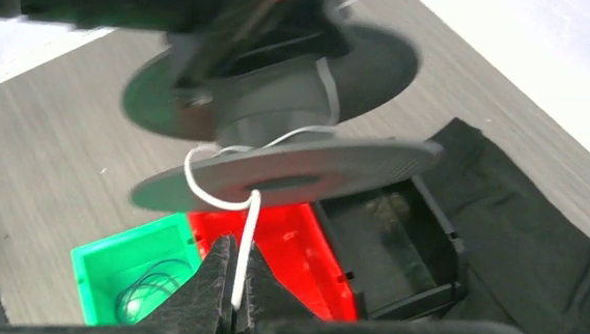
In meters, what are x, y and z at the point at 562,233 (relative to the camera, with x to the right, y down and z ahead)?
(0.301, 0.077, 0.537)

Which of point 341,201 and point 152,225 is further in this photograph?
point 341,201

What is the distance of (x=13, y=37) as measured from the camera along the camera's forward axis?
2.163ft

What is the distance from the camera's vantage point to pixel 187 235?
0.436 metres

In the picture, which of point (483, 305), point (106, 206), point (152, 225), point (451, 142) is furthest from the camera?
point (451, 142)

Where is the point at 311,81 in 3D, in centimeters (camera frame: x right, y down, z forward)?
(0.7, -4.2, 22.6)

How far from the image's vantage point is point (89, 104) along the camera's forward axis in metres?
0.605

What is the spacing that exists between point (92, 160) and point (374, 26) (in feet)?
1.462

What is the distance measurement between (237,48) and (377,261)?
1.291ft

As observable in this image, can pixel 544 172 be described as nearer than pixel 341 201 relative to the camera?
No

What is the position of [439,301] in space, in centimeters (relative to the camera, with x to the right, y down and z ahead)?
(14.4, 13.6, 46.0)

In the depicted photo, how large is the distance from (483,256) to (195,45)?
442mm

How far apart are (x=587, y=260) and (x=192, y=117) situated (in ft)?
1.610

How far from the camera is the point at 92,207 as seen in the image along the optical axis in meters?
0.529

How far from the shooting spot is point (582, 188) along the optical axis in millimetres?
576

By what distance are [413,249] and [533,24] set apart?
0.345m

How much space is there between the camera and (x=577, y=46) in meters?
0.594

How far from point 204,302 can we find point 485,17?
27.65 inches

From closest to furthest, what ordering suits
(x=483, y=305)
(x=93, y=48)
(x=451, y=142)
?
(x=483, y=305) < (x=451, y=142) < (x=93, y=48)

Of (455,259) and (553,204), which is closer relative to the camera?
(455,259)

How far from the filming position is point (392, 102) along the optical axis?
627 mm

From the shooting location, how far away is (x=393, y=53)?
0.265 m

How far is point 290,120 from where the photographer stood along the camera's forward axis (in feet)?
0.718
